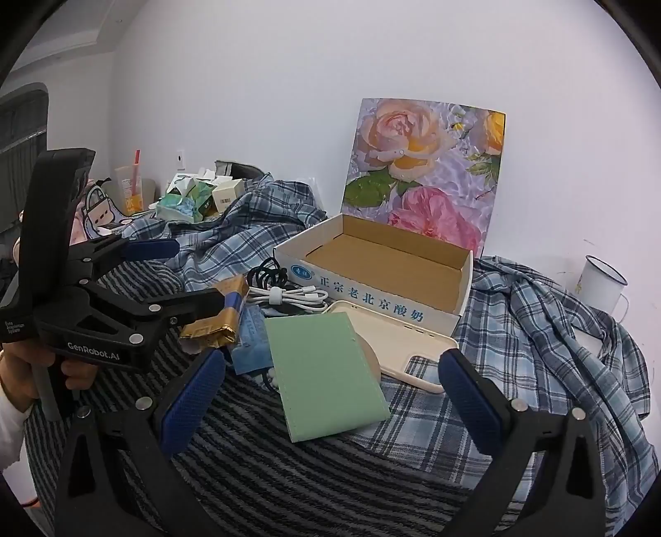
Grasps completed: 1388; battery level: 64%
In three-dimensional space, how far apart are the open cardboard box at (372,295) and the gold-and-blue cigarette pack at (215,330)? ~15.9 centimetres
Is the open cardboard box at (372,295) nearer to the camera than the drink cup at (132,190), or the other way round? The open cardboard box
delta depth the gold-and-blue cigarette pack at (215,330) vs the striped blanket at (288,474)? ~6.7 centimetres
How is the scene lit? It is lit by fairly soft, even indoor light, with no harsh shadows on the wall.
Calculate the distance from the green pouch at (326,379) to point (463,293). ~19.9 centimetres
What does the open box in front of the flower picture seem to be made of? It seems to be made of cardboard.
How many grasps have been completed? 1388 grasps
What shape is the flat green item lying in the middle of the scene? Roughly rectangular
